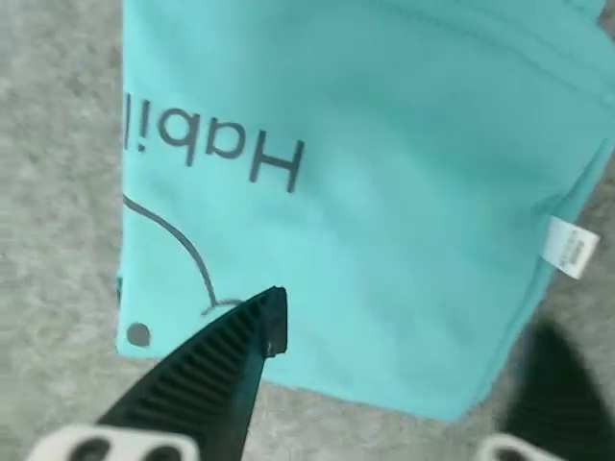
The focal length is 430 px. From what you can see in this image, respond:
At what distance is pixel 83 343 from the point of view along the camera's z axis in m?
0.204

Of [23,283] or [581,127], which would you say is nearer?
[581,127]

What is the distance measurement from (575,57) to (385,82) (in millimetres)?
64

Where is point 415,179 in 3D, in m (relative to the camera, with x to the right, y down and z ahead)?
(0.037, -0.020, 0.165)

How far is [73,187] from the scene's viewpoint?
0.180 metres

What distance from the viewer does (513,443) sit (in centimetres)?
7.5

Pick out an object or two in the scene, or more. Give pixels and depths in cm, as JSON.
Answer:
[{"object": "small white tag", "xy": [567, 250], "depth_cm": 16.4}, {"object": "teal shirt", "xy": [384, 144], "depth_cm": 16.2}]

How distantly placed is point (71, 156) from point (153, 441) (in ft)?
0.465

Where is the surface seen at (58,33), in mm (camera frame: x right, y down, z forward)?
(-96, -73, 161)

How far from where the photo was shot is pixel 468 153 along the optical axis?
16.0cm

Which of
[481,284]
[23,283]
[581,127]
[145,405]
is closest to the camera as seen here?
[145,405]

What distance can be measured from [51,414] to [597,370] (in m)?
0.260

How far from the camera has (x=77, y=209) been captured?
0.601 feet

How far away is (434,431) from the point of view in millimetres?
203

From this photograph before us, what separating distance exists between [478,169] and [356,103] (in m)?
0.051

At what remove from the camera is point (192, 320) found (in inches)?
7.63

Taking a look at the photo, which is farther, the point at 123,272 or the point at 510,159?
the point at 123,272

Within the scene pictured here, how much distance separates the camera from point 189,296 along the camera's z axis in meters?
0.191
